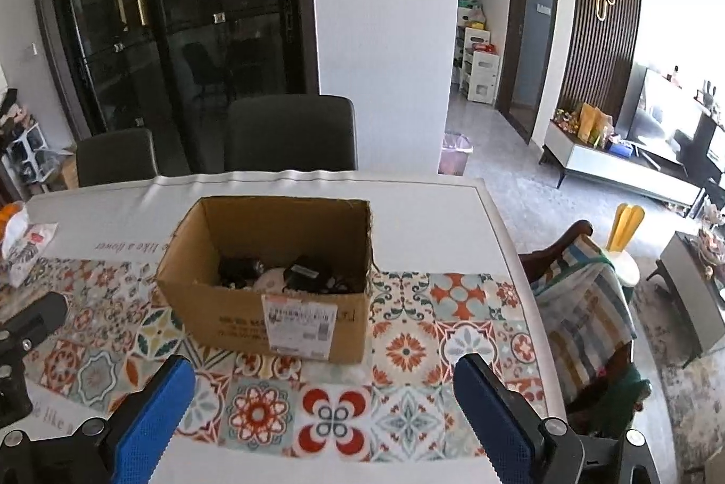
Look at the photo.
the cardboard box real width	20.3 centimeters
depth to the cardboard box	44.2 centimeters
